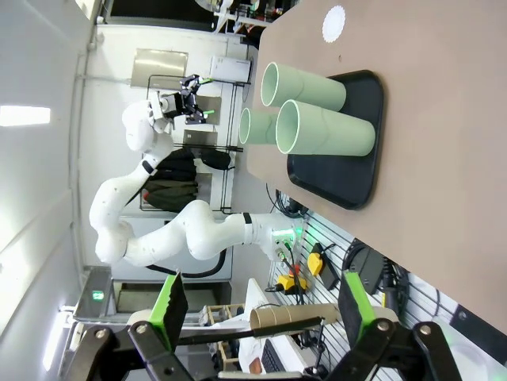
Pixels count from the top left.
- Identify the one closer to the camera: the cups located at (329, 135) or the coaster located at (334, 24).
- the cups
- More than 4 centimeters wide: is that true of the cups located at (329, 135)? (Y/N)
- Y
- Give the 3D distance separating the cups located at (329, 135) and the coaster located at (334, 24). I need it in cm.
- 34.2 centimeters
